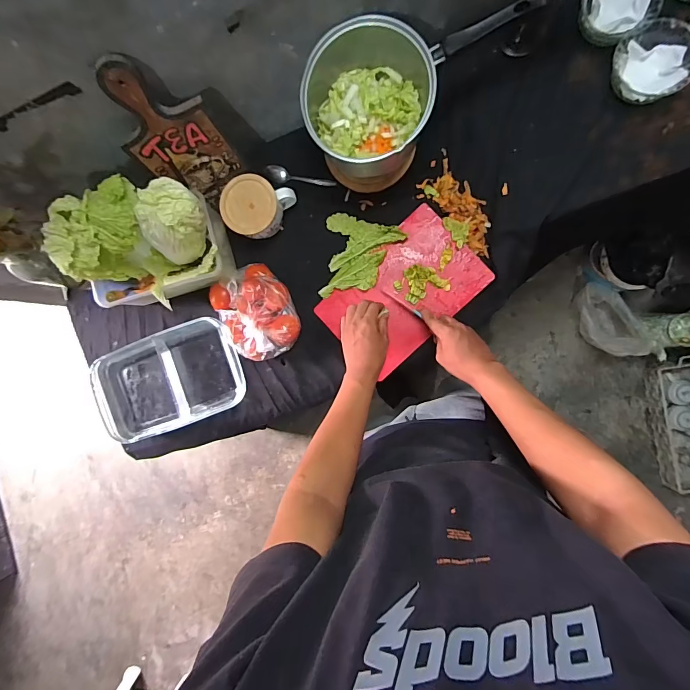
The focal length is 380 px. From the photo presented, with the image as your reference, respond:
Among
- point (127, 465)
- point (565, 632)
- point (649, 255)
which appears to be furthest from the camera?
point (127, 465)

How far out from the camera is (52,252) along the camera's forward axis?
22.80 inches

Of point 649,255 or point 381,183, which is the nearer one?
point 381,183

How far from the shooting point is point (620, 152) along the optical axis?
0.585 m

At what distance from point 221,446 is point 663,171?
5.027 ft

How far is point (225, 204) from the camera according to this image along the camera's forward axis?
65.5 centimetres

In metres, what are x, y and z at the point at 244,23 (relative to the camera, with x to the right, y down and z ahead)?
(-0.129, -0.413, 0.484)

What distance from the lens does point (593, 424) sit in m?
1.342

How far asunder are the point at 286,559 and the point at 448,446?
0.258 meters

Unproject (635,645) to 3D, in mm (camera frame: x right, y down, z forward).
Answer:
(154, 160, 201)

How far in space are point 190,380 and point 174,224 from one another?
0.317 m

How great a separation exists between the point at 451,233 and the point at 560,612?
567 millimetres

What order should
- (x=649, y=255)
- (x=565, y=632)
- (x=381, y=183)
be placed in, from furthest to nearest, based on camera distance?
(x=649, y=255) → (x=381, y=183) → (x=565, y=632)

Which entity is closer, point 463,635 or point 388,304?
point 463,635

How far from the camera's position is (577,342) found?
133.3cm

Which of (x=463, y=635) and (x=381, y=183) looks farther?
(x=381, y=183)

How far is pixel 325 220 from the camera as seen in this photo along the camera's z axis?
70.4 centimetres

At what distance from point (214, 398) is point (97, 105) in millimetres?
492

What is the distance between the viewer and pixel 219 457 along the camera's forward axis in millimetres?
1526

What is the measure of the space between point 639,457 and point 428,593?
1.452 meters

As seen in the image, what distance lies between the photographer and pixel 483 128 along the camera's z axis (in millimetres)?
634

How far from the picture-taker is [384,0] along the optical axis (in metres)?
0.523

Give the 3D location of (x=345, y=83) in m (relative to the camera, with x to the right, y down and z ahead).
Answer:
(0.001, -0.425, 0.612)
